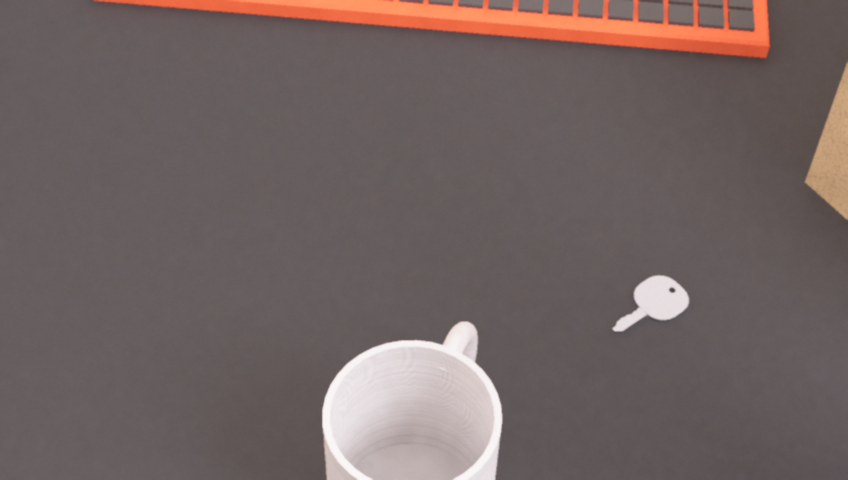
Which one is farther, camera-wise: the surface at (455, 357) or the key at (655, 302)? The key at (655, 302) is further away.
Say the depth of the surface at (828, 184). The depth is 0.816 meters.
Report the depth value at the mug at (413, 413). It's roughly 0.693 meters from the lens.
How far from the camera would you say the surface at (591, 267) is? 0.792 meters from the camera.
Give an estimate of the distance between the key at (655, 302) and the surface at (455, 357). They're about 0.174 meters apart.
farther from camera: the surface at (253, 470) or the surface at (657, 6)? My answer is the surface at (657, 6).
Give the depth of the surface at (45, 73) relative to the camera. 0.877 meters from the camera.
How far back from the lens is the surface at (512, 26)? Depth: 0.896 meters.
